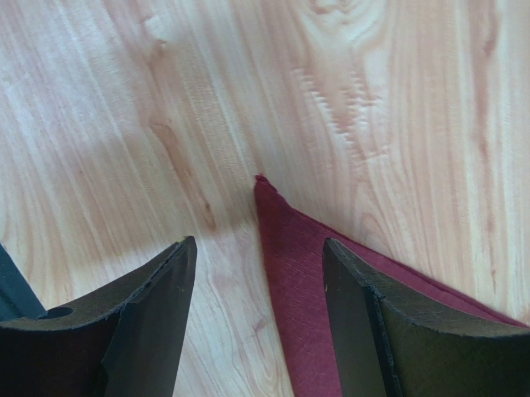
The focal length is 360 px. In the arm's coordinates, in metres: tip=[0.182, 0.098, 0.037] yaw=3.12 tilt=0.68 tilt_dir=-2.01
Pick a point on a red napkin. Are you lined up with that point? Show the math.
Red napkin: at (293, 235)
Going straight down, the gripper lands at: (240, 224)
Error right in the image ~ 0.026 m
Error up in the image ~ -0.005 m
Image right, in the arm's axes = (cos(yaw), sin(yaw)) = (cos(3.12), sin(3.12)) = (-1.000, 0.022)
Image up, in the arm's axes = (-sin(yaw), cos(yaw)) = (-0.022, -1.000)
Move = error right * image right + error up * image up = 0.026 * (-1.000, 0.022) + (-0.005) * (-0.022, -1.000) = (-0.026, 0.006) m
Target = tip + move = (0.182, 0.098) + (-0.026, 0.006) = (0.156, 0.104) m
Length of the move = sqrt((-0.026)**2 + 0.006**2) = 0.027 m
Lined up (within 0.02 m)? 0.027 >= 0.02, so no
